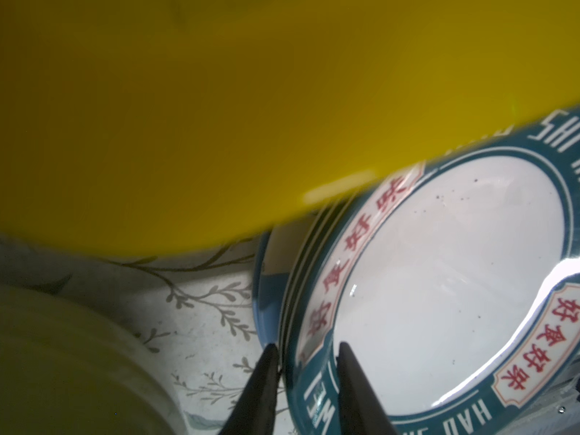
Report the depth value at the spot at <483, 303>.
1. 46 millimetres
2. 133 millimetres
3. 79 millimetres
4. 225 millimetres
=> 2.
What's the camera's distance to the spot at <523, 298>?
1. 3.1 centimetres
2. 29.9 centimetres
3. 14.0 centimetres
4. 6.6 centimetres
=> 3.
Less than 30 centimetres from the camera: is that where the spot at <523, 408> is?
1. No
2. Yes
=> 2.
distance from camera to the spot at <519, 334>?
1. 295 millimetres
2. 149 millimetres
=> 2.
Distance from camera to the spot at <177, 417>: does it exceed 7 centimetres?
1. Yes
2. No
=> 1.
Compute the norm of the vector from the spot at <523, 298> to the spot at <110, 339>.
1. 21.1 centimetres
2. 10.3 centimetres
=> 1.
